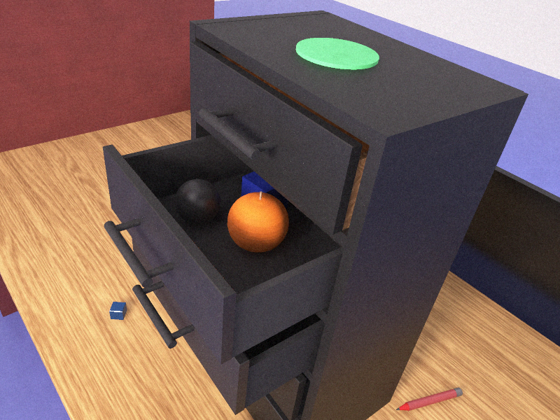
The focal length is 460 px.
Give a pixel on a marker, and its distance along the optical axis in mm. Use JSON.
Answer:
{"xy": [431, 400], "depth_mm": 792}

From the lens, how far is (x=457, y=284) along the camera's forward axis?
1052 mm

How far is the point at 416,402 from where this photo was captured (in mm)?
784

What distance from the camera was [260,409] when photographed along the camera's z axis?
0.69 meters

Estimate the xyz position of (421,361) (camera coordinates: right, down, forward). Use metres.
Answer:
(0.270, 0.289, 0.871)

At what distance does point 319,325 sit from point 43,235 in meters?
0.79

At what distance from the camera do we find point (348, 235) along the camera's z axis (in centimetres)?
42.0

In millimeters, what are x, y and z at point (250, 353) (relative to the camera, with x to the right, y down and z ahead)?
(-36, 178, 567)

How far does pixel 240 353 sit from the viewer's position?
0.46 m

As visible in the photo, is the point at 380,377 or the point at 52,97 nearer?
the point at 380,377

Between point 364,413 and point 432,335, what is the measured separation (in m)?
0.27

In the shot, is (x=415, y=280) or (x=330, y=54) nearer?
(x=330, y=54)

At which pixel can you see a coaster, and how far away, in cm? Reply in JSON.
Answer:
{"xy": [337, 53], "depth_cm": 48.9}

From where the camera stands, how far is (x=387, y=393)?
755 mm

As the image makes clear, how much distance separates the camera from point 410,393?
81.3 cm

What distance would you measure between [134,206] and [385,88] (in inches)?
11.44

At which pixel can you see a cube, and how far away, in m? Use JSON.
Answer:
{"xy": [117, 310], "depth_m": 0.862}

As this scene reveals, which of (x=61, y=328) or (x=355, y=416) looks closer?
(x=355, y=416)

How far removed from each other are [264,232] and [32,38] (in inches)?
41.15

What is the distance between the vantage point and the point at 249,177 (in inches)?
23.61
